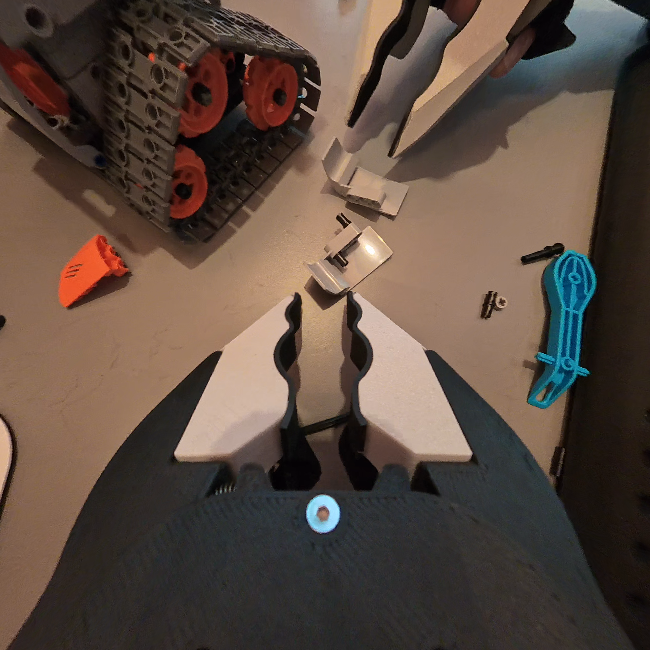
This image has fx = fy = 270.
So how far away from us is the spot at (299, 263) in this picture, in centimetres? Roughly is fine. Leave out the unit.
17
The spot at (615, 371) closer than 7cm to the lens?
no
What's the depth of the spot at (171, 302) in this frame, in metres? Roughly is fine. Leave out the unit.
0.16
